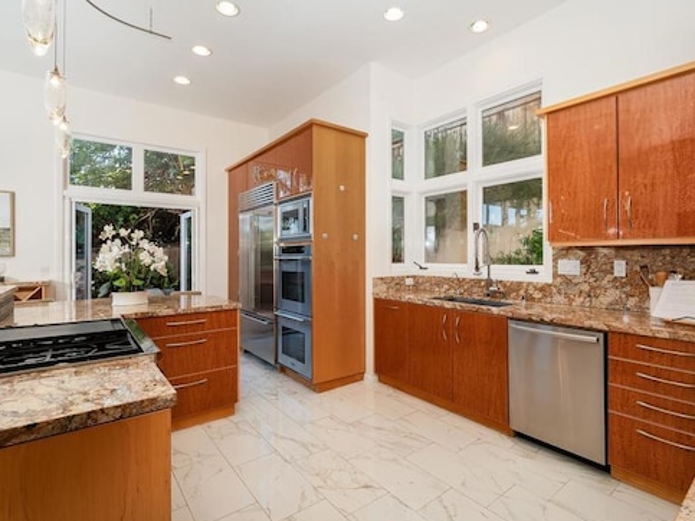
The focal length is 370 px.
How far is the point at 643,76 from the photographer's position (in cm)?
209

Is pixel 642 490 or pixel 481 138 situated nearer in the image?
pixel 642 490

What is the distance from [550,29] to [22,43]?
180 inches

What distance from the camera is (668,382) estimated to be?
1758 mm

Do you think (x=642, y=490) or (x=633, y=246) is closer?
(x=642, y=490)

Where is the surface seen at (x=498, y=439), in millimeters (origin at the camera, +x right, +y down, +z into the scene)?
(1017, 1198, 2451)

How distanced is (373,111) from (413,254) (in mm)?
1513

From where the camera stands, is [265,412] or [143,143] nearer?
[265,412]

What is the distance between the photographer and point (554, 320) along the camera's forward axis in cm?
214

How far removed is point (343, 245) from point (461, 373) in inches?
60.4

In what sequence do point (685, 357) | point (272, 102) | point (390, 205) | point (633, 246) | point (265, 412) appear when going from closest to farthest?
point (685, 357) → point (633, 246) → point (265, 412) → point (390, 205) → point (272, 102)

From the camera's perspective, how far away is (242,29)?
3.10 m

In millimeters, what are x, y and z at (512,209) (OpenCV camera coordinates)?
(1459, -451, 3151)

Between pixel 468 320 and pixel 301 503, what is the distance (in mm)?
1561

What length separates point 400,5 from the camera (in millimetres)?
2739

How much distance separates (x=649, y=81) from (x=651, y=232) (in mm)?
863

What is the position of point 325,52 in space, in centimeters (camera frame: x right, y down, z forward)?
(-20, -196, 342)

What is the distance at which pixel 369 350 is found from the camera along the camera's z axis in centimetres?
365

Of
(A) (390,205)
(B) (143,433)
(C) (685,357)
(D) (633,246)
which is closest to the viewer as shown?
(B) (143,433)

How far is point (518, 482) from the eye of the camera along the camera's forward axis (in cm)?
200

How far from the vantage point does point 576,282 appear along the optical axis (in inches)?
102

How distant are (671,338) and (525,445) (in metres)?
1.11

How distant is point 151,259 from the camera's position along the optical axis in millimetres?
2750
